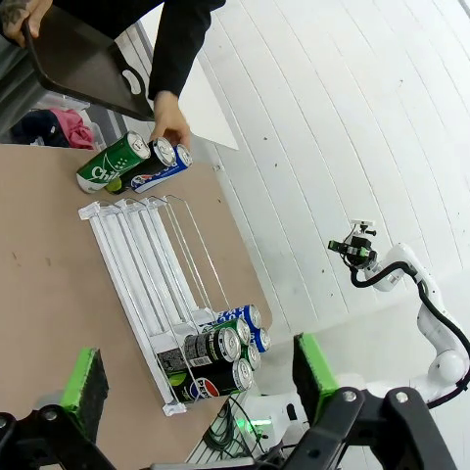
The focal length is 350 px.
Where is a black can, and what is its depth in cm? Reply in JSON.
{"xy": [216, 347], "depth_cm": 52.3}
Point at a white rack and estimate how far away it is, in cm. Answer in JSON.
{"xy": [163, 310], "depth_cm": 65.4}
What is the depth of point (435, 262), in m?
1.823
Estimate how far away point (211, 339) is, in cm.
53.4
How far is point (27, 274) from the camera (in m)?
0.426
